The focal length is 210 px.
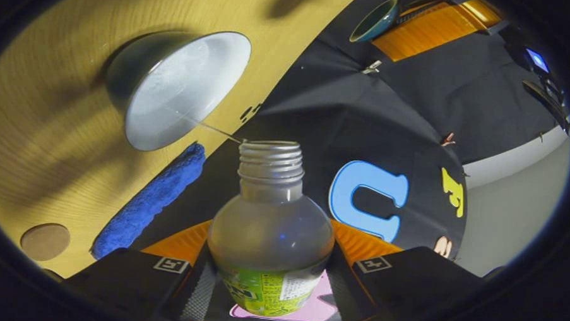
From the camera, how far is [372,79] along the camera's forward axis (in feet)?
2.327

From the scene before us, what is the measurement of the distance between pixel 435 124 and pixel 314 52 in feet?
1.904

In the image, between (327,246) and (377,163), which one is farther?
(377,163)

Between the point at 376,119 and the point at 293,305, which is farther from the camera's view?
the point at 376,119

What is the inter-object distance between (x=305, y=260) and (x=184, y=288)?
5.7cm

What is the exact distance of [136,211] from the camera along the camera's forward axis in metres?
0.218

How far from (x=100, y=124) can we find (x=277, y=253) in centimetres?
14.4

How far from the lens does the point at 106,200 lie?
0.156m

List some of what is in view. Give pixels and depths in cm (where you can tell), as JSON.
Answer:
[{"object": "teacup lid", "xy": [374, 19]}, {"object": "wooden table", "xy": [55, 103]}, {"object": "water bottle", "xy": [270, 242]}, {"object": "blue towel", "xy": [150, 201], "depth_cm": 23.4}, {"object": "round coaster", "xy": [45, 241]}]

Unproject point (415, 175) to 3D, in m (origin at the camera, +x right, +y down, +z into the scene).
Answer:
(0.494, 0.064, 0.672)

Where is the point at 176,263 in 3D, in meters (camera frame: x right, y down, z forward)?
(-0.046, 0.052, 0.071)

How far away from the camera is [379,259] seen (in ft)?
0.260

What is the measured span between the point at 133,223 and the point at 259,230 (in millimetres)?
247

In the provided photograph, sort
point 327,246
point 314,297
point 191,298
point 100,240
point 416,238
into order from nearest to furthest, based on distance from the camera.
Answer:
point 191,298 < point 327,246 < point 100,240 < point 314,297 < point 416,238

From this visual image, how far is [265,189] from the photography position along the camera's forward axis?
0.094 m

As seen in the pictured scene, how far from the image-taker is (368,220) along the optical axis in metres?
0.522

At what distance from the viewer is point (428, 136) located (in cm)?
68.9

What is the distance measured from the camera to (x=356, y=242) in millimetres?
103
